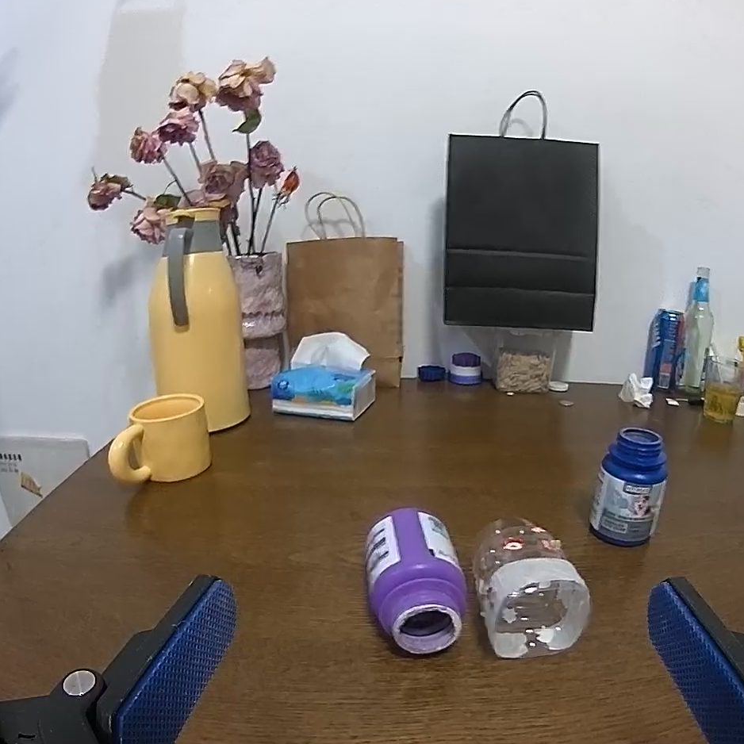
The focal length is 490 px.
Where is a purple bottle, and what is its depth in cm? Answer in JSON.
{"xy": [410, 557], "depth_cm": 30.1}
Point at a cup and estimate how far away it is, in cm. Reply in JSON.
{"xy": [167, 435], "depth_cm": 47.6}
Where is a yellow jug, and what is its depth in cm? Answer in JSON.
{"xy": [194, 303], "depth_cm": 56.0}
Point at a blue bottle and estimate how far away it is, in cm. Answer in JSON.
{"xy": [626, 500], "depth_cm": 40.4}
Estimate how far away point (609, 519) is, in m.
0.418
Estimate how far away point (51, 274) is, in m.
0.798
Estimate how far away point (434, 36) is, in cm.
68.3
